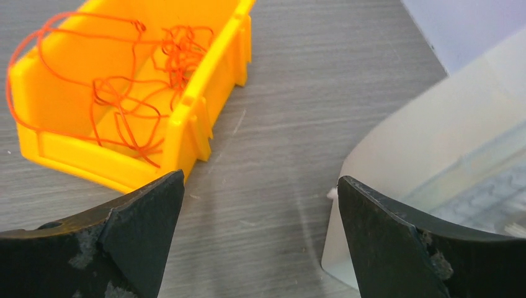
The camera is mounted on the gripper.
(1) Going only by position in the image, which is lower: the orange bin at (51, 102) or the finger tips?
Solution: the finger tips
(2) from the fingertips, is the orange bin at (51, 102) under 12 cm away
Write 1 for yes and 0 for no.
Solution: 0
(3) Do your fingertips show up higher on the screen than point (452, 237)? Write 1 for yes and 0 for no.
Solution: 1
